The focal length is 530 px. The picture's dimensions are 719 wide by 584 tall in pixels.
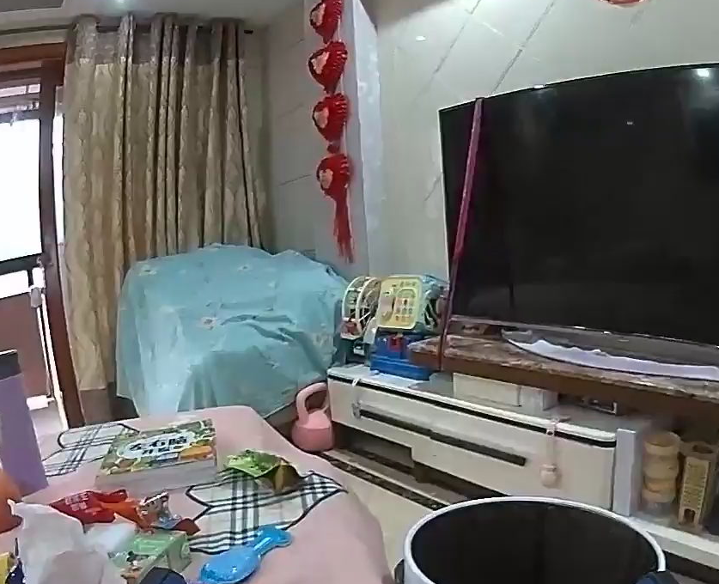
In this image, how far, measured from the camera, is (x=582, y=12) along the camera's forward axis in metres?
1.422

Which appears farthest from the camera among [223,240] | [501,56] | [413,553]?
[223,240]

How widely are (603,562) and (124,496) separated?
1.560 ft

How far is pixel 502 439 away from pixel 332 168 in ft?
4.461

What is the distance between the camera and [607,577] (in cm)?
36.6

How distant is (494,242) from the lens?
1.553 meters

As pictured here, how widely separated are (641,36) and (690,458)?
1.193 m

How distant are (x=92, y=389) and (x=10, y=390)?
2014mm

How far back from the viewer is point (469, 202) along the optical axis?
4.914 ft

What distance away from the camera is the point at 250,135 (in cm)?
292.0

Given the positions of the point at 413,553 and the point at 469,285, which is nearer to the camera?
the point at 413,553

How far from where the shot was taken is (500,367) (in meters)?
1.341

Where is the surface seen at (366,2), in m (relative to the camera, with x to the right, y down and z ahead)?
(0.000, -1.333, 2.148)

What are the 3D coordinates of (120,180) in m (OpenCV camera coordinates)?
(-1.190, -0.613, 2.451)

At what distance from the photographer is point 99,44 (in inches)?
92.27

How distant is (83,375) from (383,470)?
5.273 feet

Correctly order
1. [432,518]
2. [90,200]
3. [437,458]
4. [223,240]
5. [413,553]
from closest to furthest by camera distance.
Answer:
[413,553]
[432,518]
[437,458]
[90,200]
[223,240]

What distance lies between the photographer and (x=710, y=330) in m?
1.042

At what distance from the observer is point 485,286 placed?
158.7cm

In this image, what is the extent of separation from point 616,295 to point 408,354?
66.1 centimetres

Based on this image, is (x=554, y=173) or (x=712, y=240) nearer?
(x=712, y=240)

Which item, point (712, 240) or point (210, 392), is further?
point (210, 392)

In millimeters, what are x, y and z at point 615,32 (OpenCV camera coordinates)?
(732, -846, 1349)
